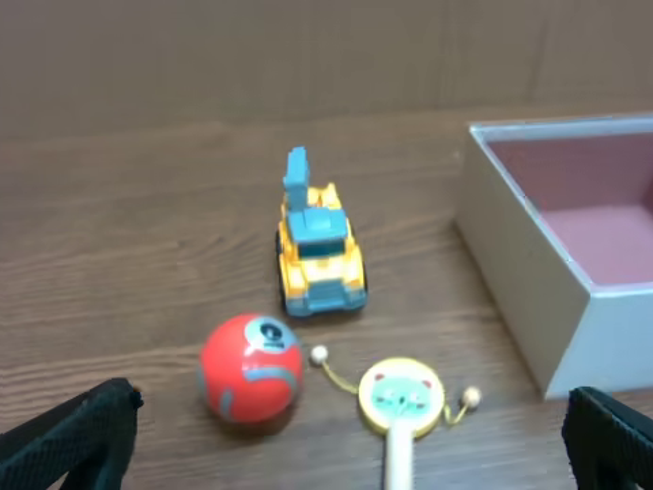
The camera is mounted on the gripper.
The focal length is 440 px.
[request] Looking at the fingertips, which is closer: the yellow toy truck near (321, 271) or the red ball? Use a full sentence.
[reply] Between the red ball and the yellow toy truck, the end-of-arm tool is nearest to the red ball.
